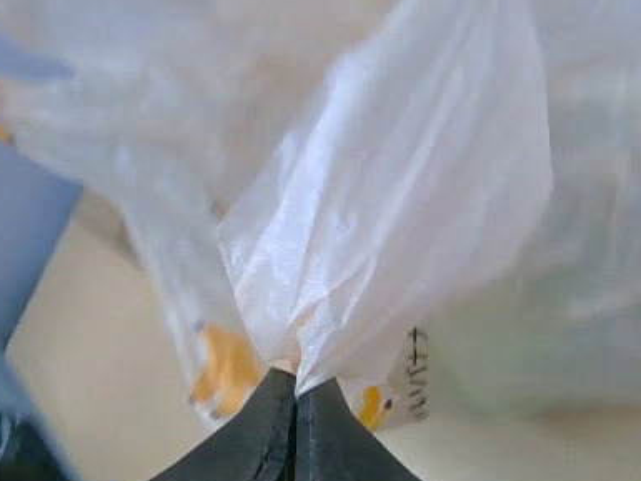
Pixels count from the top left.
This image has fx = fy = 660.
- camera to the point at (382, 456) distance pls
- 87 mm
- How far is the point at (5, 155) from me, looking through this camera?
- 812 mm
- closer one? the point at (99, 59) / the point at (465, 473)
- the point at (99, 59)
- I need to know which of the point at (448, 370) and the point at (47, 415) is farther from the camera.
- the point at (47, 415)
- what is distance of the point at (157, 360) to the camera
- 627 mm
